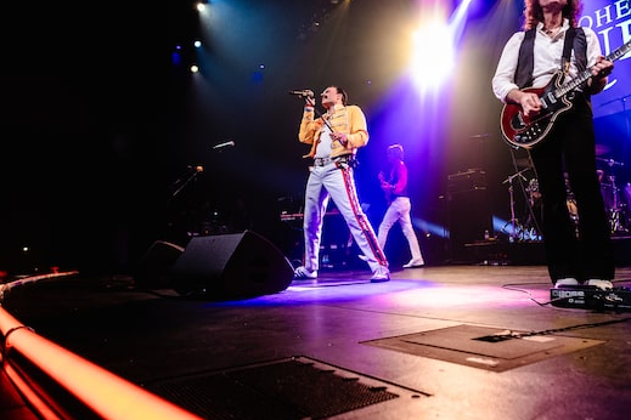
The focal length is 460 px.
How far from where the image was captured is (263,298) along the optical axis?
13.3 ft

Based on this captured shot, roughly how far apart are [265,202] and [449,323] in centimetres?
1029

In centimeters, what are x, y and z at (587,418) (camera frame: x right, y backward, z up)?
(57, -92, -43)

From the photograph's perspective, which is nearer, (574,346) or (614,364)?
(614,364)

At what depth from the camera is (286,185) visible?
40.2ft

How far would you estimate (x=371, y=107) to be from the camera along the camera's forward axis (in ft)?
35.0

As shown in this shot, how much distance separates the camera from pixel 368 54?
10.2 meters

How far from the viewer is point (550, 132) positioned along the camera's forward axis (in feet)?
9.59

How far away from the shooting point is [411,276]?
602 centimetres

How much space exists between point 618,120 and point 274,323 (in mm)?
7633

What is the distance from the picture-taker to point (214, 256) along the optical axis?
397cm

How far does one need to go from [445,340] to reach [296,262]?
29.1 feet

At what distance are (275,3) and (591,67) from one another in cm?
765

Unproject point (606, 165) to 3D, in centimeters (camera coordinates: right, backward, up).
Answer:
(489, -709, 74)

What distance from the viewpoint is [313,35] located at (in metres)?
10.3

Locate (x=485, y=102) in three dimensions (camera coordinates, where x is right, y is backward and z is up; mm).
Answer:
(3600, -9161, 2280)

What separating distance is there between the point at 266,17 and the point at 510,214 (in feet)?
21.4

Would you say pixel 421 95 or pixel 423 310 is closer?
pixel 423 310

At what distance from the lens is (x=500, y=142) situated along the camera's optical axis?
345 inches

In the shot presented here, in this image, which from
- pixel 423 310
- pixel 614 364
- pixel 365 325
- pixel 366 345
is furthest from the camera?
pixel 423 310

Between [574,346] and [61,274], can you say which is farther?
[61,274]

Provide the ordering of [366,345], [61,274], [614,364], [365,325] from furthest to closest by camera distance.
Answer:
[61,274], [365,325], [366,345], [614,364]

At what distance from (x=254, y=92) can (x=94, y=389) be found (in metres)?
11.8
